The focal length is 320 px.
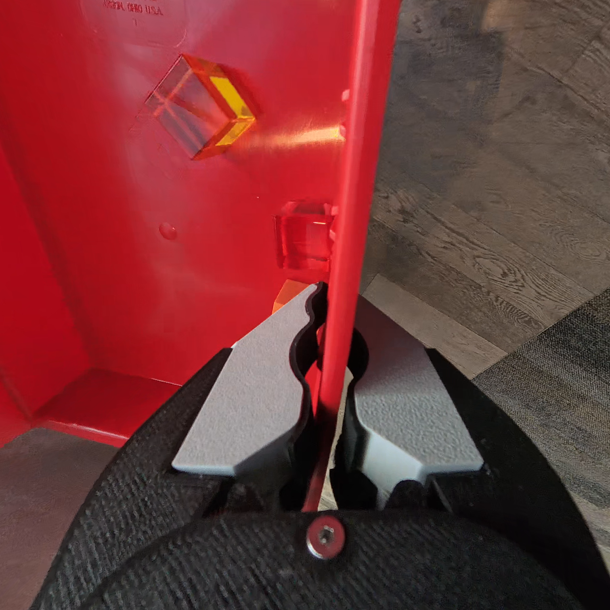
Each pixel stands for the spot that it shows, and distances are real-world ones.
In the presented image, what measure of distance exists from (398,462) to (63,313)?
9.51 inches

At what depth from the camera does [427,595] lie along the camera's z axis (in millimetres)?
41

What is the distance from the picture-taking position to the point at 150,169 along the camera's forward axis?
6.97 inches

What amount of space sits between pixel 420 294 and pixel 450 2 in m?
0.760

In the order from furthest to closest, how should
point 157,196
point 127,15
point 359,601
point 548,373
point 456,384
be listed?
point 548,373, point 157,196, point 127,15, point 456,384, point 359,601

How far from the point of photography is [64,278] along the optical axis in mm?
219

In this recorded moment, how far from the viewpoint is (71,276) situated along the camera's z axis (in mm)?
219

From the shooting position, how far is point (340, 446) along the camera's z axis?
93 millimetres

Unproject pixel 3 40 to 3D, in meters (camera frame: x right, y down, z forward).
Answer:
(-0.134, -0.118, 0.160)

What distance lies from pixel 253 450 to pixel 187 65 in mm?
148

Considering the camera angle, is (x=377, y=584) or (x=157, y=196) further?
(x=157, y=196)

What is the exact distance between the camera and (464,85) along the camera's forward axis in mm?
752

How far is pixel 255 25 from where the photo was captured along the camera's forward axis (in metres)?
0.134

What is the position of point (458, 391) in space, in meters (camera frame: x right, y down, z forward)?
(0.039, 0.022, 0.077)

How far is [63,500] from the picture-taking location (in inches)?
9.77

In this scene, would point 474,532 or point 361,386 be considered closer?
point 474,532

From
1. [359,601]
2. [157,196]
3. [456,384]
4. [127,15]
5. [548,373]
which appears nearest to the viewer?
[359,601]

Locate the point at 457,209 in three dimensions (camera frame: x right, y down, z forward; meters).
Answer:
(0.456, -0.277, 0.912)

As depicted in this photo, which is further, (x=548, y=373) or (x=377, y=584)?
(x=548, y=373)

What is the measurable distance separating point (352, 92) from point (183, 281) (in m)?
0.160

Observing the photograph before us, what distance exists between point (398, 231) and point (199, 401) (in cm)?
103.2

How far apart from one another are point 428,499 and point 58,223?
23.6 cm

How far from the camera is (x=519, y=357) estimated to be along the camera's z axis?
1.112m
